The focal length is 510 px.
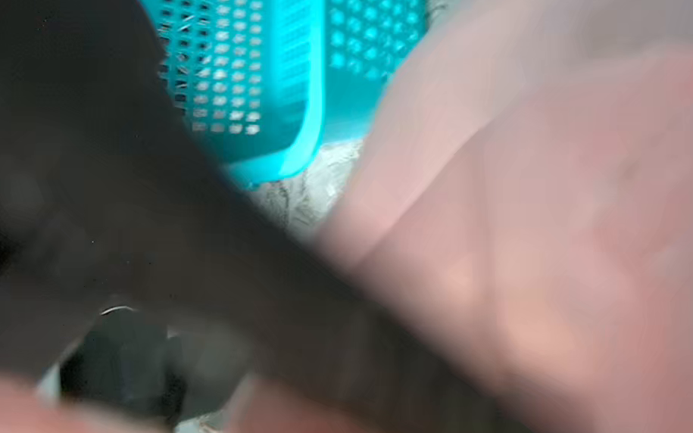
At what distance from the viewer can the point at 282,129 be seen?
0.469 meters

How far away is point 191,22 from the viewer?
0.465 m

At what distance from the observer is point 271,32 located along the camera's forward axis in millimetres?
488

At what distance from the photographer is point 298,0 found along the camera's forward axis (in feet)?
1.496

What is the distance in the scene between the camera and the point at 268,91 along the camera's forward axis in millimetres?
482

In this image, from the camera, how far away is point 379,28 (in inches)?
11.10
